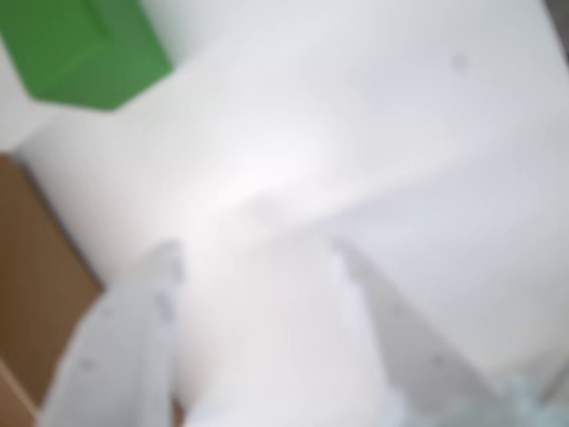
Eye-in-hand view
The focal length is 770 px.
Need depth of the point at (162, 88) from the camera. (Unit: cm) 24.4 cm
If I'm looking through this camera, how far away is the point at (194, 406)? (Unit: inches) 10.3 in
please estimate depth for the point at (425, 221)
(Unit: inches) 9.2 in
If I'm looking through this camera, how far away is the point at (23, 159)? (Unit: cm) 26.1 cm
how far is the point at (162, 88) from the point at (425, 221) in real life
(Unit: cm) 9.2 cm
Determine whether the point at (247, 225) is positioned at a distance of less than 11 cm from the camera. nope
